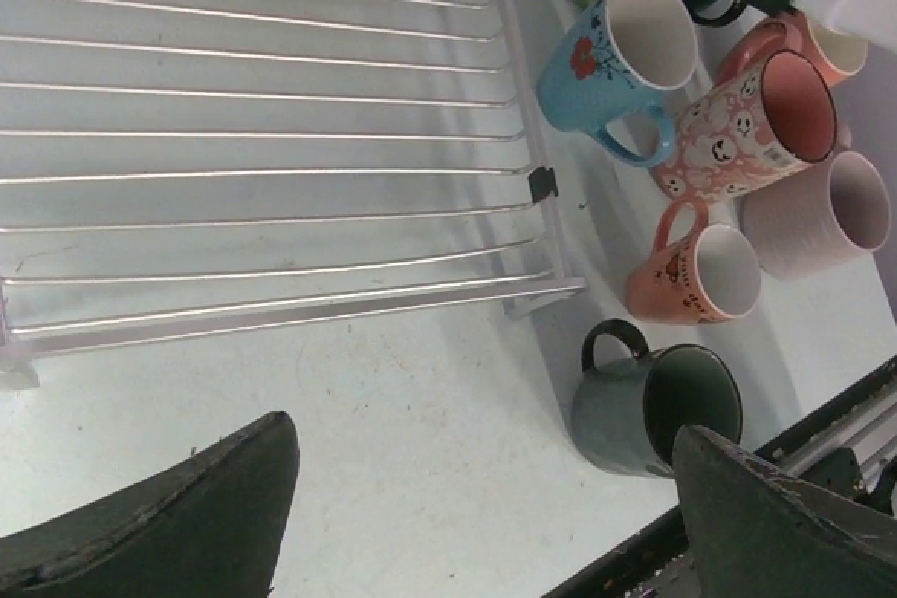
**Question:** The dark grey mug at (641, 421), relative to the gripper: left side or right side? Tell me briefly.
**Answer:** Right!

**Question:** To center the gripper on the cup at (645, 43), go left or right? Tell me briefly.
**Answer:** Confirmed: right.

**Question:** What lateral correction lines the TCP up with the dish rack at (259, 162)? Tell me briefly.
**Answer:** 14.0 cm left or so.

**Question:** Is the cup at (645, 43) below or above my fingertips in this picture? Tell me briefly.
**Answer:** The cup at (645, 43) appears above the fingertips in the picture.

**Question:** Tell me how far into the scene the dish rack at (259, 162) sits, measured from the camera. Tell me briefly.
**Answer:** 40.4 cm.

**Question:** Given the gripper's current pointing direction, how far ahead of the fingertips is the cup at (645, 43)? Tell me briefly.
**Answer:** 40.4 cm or so.

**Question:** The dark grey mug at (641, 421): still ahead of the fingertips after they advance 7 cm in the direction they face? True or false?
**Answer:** True

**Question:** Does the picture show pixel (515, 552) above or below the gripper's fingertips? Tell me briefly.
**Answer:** In the picture, pixel (515, 552) is below the gripper's fingertips.

